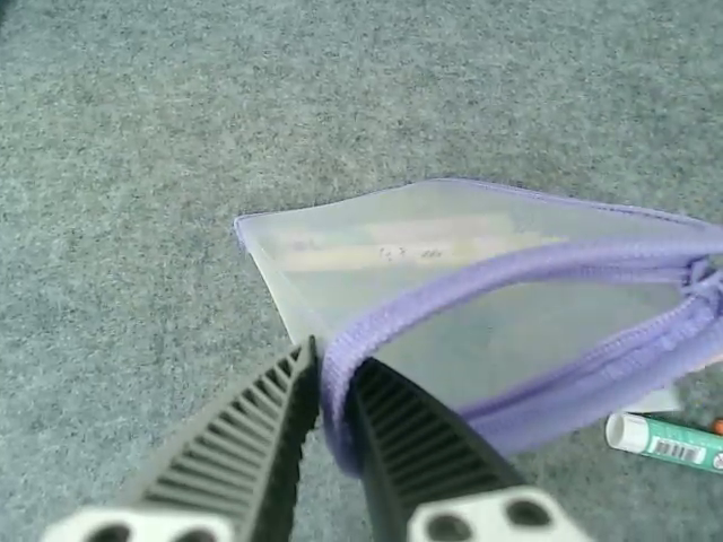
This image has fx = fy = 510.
Depth of the spot at pixel (507, 173) from the viewer?
Options: 159 mm | 326 mm | 668 mm | 77 mm
=> 326 mm
I want the depth gap: how far behind the spot at pixel (329, 230) is the spot at pixel (254, 54)?
Options: 106 mm | 23 mm | 227 mm | 49 mm
=> 49 mm
Let me know the depth of the spot at pixel (503, 209).
Options: 108 mm | 306 mm | 182 mm | 514 mm
=> 306 mm
What's the straight distance from the spot at pixel (407, 155) over to the spot at pixel (95, 267)?
Options: 201 mm | 591 mm | 345 mm | 1015 mm
=> 201 mm
How far is it from the spot at pixel (503, 209) over to the spot at pixel (443, 134)?
Options: 35 mm | 124 mm | 231 mm | 66 mm
=> 66 mm
What depth does the camera see the spot at pixel (443, 134) at?
Options: 332 mm | 496 mm | 223 mm
=> 332 mm
Can you tell how far the spot at pixel (95, 267) is from the camera?
Options: 301 mm | 178 mm
=> 301 mm
Depth to the spot at pixel (407, 155), please.
Options: 69 mm | 328 mm | 150 mm | 31 mm
=> 328 mm
